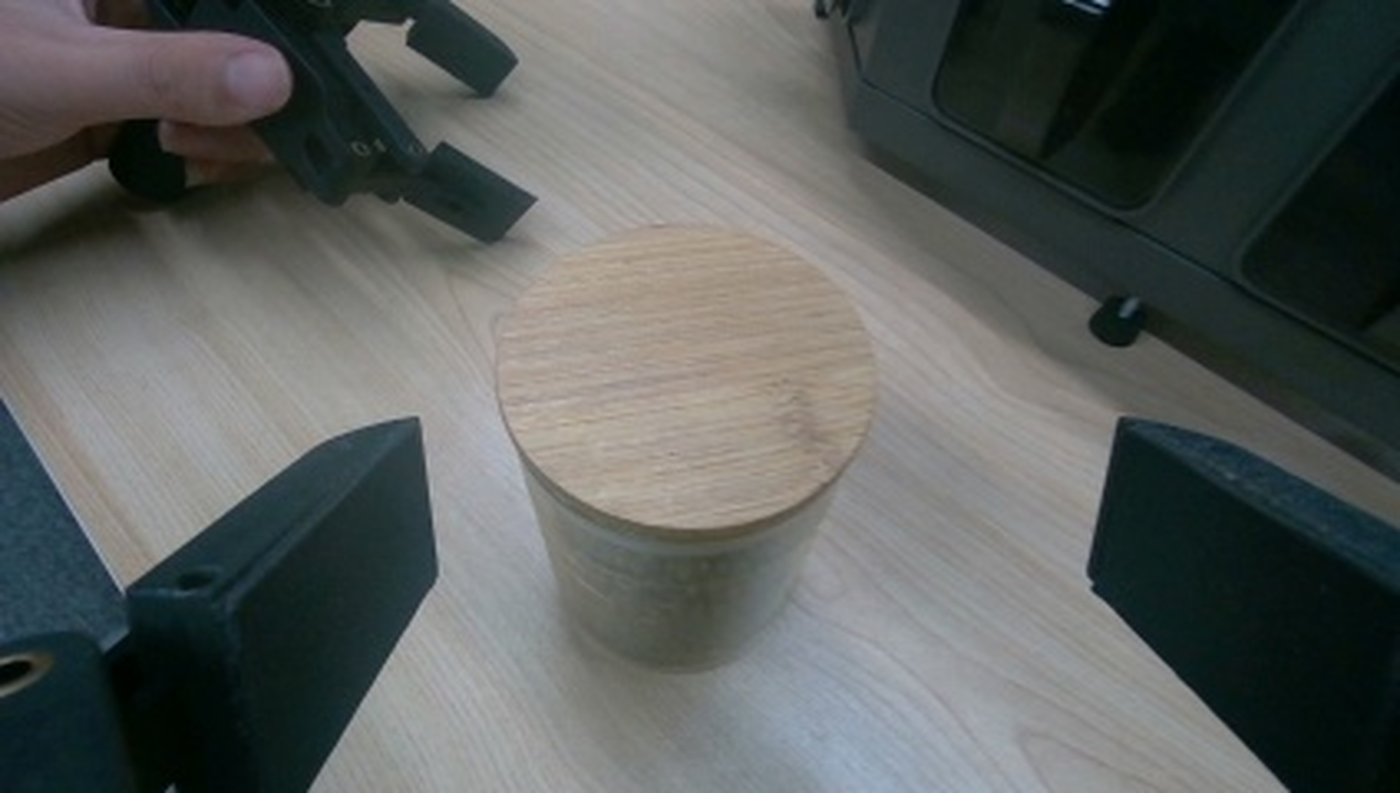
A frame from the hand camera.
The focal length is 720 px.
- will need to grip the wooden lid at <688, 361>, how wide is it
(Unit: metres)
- 0.060 m
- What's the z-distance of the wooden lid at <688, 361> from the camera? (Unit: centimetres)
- 11.7 cm
